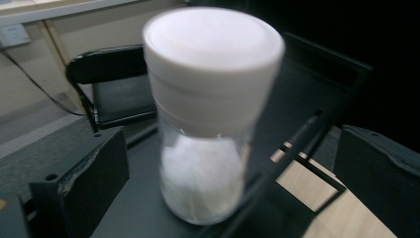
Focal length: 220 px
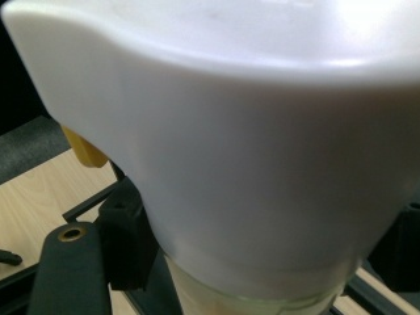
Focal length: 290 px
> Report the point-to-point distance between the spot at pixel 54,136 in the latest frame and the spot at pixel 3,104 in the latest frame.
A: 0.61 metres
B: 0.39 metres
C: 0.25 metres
C
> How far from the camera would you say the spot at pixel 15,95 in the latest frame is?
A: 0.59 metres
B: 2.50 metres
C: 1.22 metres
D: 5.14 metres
C
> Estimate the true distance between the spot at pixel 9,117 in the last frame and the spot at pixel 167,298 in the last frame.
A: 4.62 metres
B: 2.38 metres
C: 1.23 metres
C
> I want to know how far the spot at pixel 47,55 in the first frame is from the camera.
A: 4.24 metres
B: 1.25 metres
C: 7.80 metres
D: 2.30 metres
B
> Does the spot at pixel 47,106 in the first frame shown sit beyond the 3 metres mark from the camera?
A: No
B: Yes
A
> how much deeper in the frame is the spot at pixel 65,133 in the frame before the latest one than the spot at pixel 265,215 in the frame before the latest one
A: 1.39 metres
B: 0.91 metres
B
